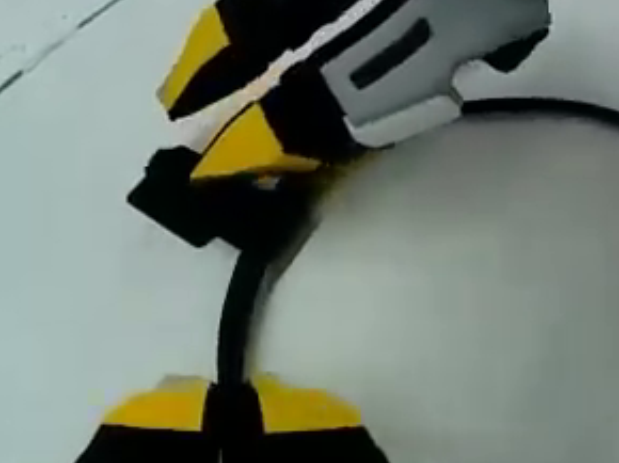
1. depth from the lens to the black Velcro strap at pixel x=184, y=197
about 6.9 in
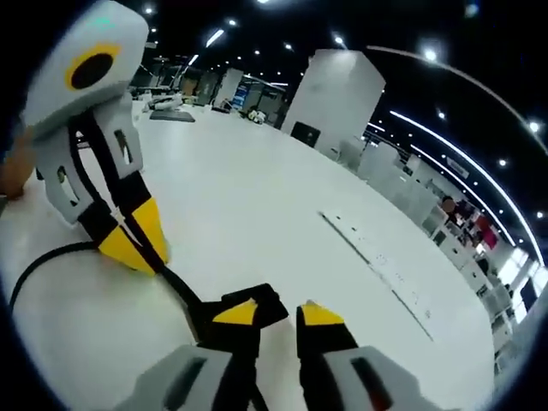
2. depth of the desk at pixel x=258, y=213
about 9.4 in
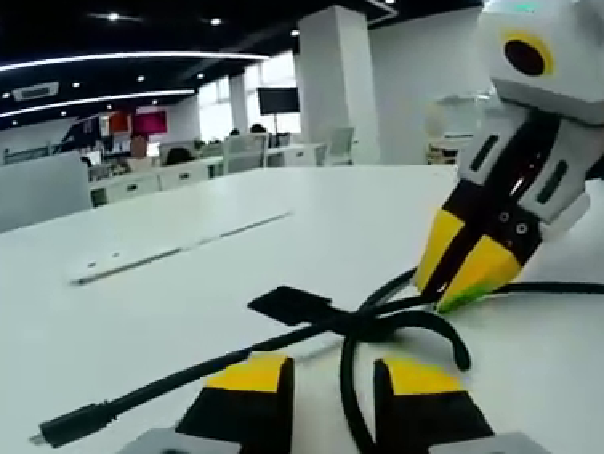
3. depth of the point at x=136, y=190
about 82.7 in
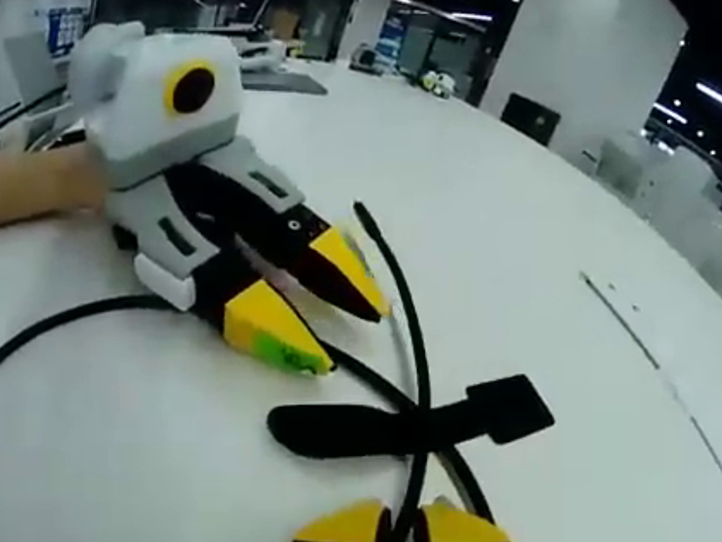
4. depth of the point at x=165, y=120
about 5.3 in
